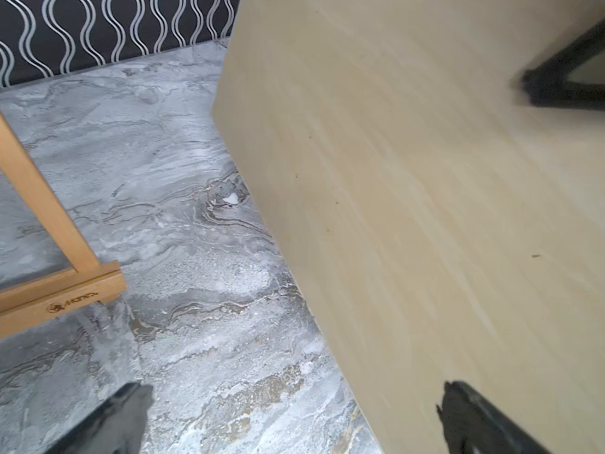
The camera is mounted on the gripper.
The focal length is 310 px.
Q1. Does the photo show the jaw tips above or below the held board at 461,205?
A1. The jaw tips appear below the held board at 461,205 in the photo.

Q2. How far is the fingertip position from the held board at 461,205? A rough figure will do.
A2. 152 mm away.

